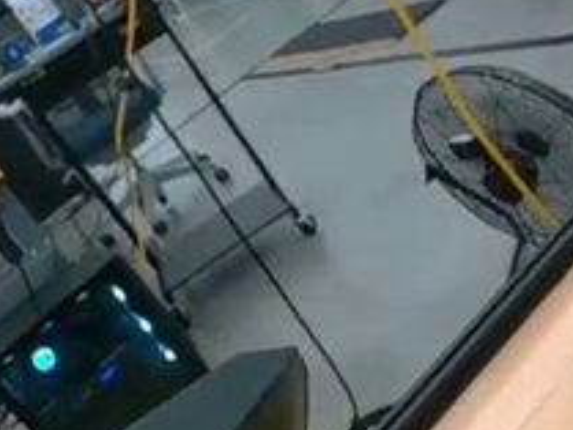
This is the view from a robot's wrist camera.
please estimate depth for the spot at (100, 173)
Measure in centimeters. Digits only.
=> 345.2
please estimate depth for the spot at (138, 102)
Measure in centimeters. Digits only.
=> 331.6
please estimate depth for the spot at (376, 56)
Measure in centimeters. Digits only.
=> 454.9
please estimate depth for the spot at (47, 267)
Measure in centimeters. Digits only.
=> 288.1
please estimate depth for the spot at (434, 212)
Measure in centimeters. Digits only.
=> 279.4
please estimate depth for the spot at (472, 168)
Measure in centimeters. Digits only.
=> 204.7
